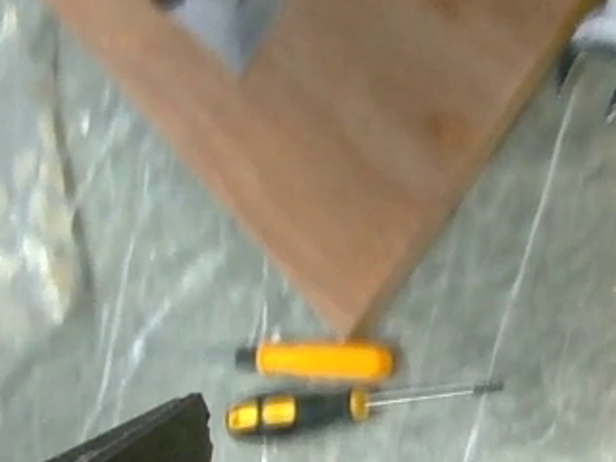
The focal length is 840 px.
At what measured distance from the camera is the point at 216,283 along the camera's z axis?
0.51 metres

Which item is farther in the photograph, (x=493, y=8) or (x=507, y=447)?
(x=493, y=8)

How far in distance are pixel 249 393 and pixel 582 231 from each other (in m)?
0.21

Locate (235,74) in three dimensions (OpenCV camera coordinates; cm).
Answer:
(-3.9, -9.1, 51.9)

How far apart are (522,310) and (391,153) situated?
108 mm

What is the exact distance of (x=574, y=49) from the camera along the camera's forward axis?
0.37 metres

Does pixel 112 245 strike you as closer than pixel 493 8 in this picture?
No

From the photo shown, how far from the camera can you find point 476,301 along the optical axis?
1.266ft

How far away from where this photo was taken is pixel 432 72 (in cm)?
41.7

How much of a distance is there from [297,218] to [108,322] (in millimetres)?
183

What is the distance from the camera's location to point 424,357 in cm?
40.0

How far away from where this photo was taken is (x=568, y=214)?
0.36 metres

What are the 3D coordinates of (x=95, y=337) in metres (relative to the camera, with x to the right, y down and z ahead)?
(-0.136, 0.072, 0.586)

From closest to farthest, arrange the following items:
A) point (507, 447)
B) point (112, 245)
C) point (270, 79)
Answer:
1. point (507, 447)
2. point (270, 79)
3. point (112, 245)

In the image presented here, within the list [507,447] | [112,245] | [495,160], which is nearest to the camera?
[507,447]

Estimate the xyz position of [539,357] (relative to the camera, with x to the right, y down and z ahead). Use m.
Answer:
(0.102, 0.055, 0.357)

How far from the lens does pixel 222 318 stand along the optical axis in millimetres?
505

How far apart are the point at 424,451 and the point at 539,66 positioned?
18.8cm

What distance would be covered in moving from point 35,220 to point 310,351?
31.0cm

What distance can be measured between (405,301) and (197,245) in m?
0.17

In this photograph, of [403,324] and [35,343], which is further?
[35,343]

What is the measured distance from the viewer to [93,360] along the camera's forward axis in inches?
22.87

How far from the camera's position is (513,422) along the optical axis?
35.9 cm
